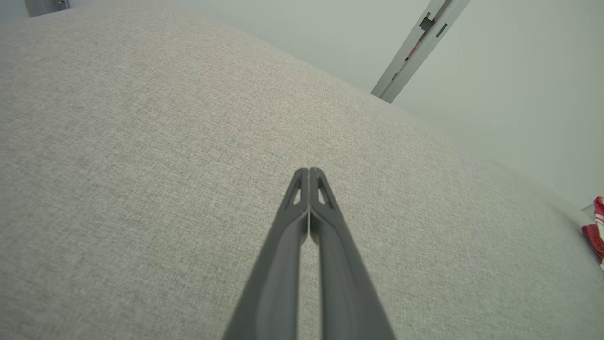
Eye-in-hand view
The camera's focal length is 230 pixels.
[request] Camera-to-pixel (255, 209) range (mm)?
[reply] 166 mm
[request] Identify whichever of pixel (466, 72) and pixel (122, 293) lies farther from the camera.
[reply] Pixel (466, 72)
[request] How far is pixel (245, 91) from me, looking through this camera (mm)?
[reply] 249 mm
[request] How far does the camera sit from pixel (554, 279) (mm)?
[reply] 239 mm
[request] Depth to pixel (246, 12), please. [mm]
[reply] 587 mm
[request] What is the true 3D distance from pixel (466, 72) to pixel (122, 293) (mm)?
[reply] 789 mm
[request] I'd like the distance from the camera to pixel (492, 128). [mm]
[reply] 694 mm
